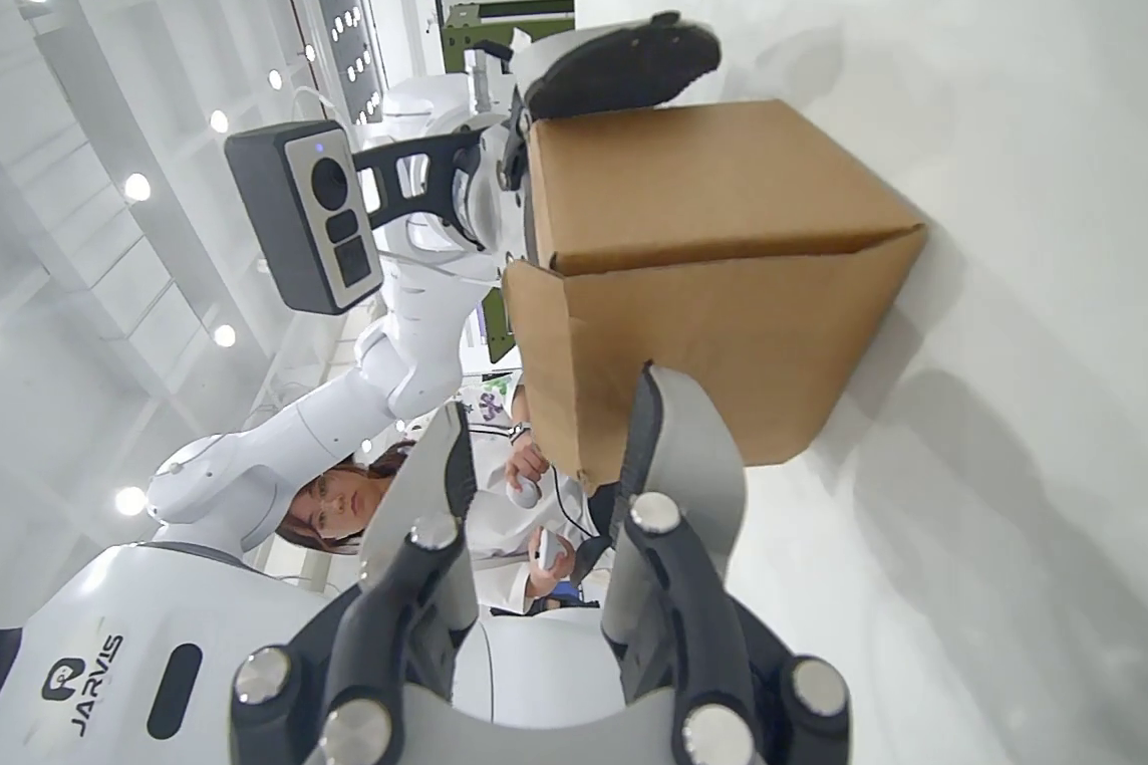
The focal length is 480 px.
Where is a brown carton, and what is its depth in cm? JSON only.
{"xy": [726, 245], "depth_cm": 9.8}
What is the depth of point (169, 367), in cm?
447.4
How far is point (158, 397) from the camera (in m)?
4.434
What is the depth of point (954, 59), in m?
0.088
